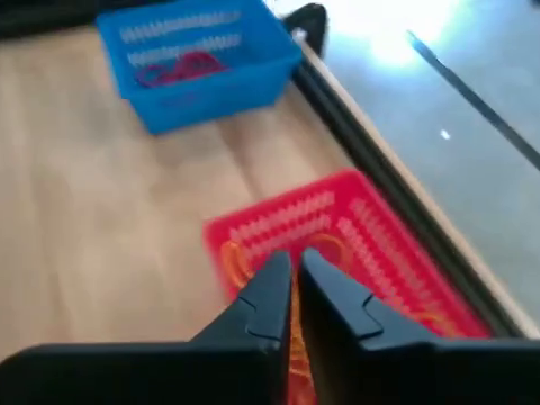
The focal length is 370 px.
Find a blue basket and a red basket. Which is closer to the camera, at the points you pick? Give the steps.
Blue basket: pixel (232, 28), depth ≈ 37.5 cm
Red basket: pixel (332, 215), depth ≈ 26.8 cm
Comparison: 26.8 < 37.5
Closer: red basket
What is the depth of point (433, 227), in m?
0.275
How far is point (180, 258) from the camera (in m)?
0.266
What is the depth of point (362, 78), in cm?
173.9
